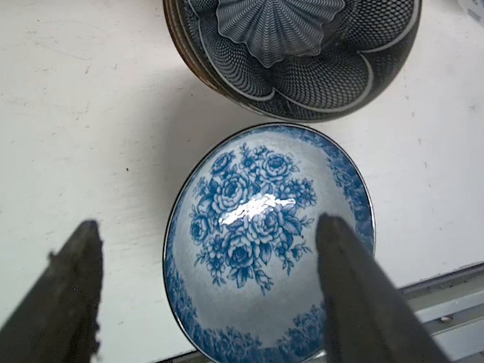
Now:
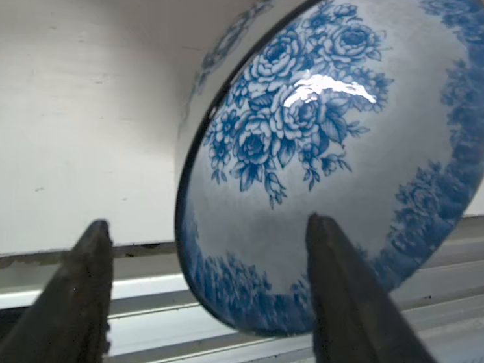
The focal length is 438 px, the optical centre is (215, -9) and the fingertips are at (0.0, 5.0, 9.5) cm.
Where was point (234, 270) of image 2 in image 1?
[231, 336]
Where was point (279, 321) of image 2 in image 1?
[266, 362]
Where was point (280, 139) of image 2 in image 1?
[258, 245]
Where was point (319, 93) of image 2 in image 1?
[273, 205]
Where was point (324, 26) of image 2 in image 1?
[254, 163]
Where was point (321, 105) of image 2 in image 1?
[278, 213]
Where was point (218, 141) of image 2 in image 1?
[212, 258]
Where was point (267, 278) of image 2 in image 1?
[258, 339]
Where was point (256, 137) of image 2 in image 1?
[241, 248]
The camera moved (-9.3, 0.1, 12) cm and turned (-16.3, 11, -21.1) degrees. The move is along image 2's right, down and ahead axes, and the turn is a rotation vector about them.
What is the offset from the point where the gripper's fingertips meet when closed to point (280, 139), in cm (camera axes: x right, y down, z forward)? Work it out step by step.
Match in image 1: (258, 245)
Lens distortion: small
Corrected for the turn = (258, 245) rotated by (16.3, -11, 21.1) degrees = (111, 88)
Shift in x = 111 - 280 = -169 px
Pixels from centre = 111 - 215 = -104 px
Depth = (focal length · move right - pixels from centre · move ahead) / shift = (438 · (-9.3) - (-104) · 12) / (-169) = (-4073.4 - (-1248)) / (-169) = -2825.4 / (-169) = 16.7 cm
Right of the camera ≈ 2.5 cm
Down from the camera ≈ 5.3 cm
Offset = (right, down, depth) - fingertips = (2.5, 5.3, 16.7) - (0.0, 5.0, 9.5) = (2.5, 0.3, 7.2) cm
If I closed now, would that point be between the fingertips? no
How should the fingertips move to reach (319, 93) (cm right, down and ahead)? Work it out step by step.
Match in image 1: (273, 205)
Lens distortion: small
Corrected for the turn = (273, 205) rotated by (16.3, -11, 21.1) degrees = (136, 60)
Shift in x = 136 - 319 = -183 px
Pixels from centre = 136 - 215 = -79 px
Depth = (focal length · move right - pixels from centre · move ahead) / shift = (438 · (-9.3) - (-79) · 12) / (-183) = (-4073.4 - (-948)) / (-183) = -3125.4 / (-183) = 17.1 cm
Right of the camera ≈ 4.0 cm
Down from the camera ≈ 3.7 cm
Offset = (right, down, depth) - fingertips = (4.0, 3.7, 17.1) - (0.0, 5.0, 9.5) = (4.0, -1.3, 7.6) cm
If I closed now, would that point be between the fingertips? no
